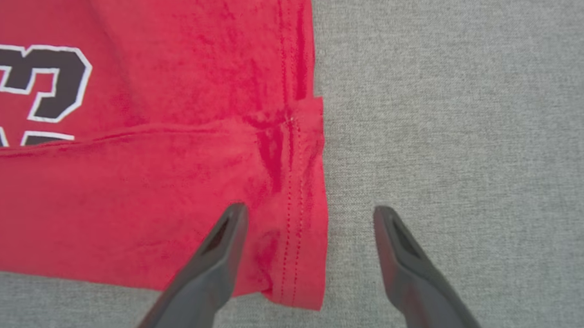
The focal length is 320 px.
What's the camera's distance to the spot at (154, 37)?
The depth is 171 millimeters.
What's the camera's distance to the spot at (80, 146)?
The depth is 157 millimeters.
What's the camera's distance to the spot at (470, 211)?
The depth is 146 millimeters.
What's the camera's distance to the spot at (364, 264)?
The depth is 144 millimeters.
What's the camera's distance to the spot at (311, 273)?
The depth is 136 millimeters.
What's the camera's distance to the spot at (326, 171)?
The depth is 154 millimeters.
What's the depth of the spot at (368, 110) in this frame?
Looks like 160 millimeters.
